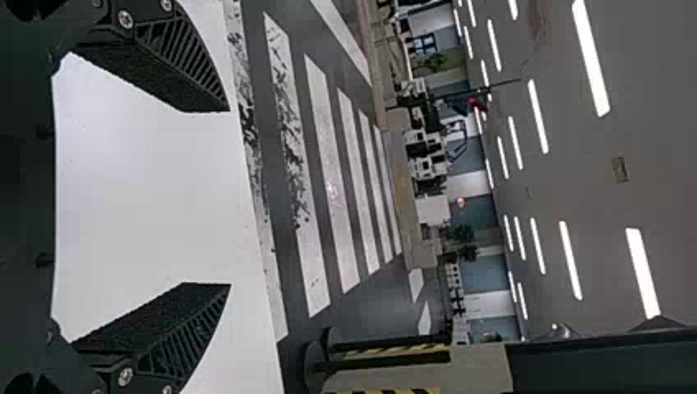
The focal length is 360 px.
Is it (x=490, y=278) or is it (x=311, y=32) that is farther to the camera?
(x=490, y=278)

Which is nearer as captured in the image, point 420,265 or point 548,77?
point 548,77

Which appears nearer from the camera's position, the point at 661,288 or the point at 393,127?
the point at 661,288

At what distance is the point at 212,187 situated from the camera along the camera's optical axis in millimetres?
535

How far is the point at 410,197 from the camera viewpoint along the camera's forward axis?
744.1 cm

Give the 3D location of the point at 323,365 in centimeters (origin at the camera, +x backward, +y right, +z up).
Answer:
(-225.1, -19.7, -107.8)

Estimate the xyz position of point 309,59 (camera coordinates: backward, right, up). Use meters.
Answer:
(-3.504, -0.436, 1.336)

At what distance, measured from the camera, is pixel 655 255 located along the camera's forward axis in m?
3.161

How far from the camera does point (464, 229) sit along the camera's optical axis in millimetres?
14028

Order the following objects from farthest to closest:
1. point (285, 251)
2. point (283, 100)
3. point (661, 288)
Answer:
point (661, 288) > point (283, 100) > point (285, 251)

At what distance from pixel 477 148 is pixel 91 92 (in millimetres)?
14565

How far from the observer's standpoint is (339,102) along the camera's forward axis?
4241 millimetres

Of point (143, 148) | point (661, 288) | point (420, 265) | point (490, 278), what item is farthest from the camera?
point (490, 278)

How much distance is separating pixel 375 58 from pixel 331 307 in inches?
207.77

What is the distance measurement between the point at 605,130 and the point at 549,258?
4.107 m

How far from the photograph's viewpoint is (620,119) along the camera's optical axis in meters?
3.328

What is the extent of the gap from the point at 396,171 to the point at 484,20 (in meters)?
4.934

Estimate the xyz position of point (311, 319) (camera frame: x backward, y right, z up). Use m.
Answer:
(-2.464, -0.295, -0.858)

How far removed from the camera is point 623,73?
10.206ft

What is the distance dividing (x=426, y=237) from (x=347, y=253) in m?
6.412

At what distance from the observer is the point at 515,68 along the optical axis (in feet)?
22.696

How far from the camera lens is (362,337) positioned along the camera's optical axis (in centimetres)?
341.4

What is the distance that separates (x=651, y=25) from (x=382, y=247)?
355.8cm
